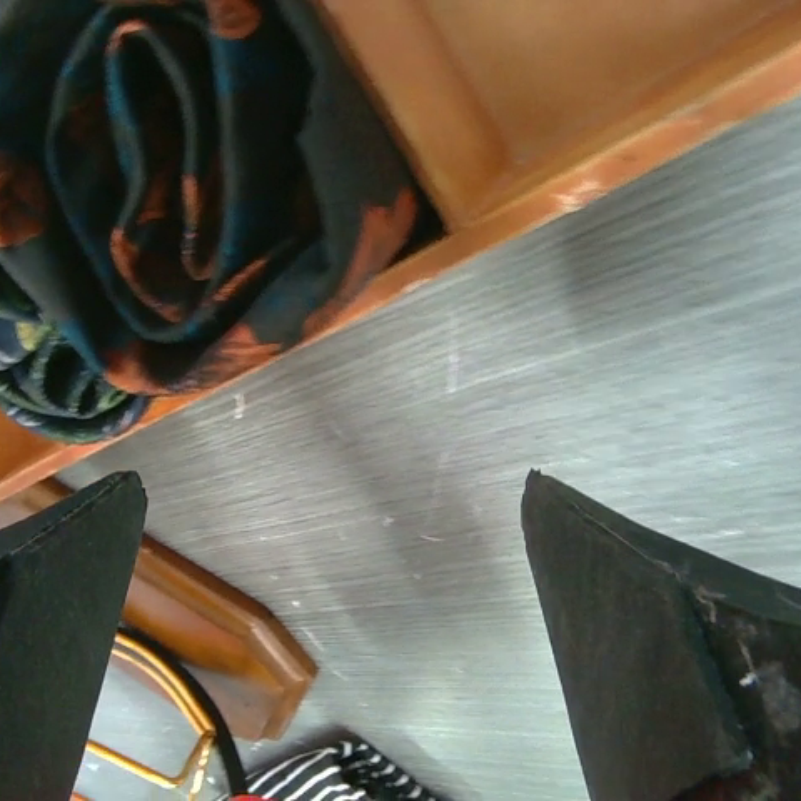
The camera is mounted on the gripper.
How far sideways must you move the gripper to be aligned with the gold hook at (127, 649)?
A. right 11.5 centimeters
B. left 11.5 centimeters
B. left 11.5 centimeters

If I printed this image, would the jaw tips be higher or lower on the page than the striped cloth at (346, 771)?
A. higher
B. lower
A. higher

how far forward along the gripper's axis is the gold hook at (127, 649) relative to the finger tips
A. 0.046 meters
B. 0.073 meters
A. 0.046 meters

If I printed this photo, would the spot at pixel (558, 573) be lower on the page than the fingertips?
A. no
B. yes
B. yes

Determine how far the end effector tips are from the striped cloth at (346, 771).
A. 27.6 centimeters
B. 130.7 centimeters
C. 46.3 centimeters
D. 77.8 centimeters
A. 27.6 centimeters

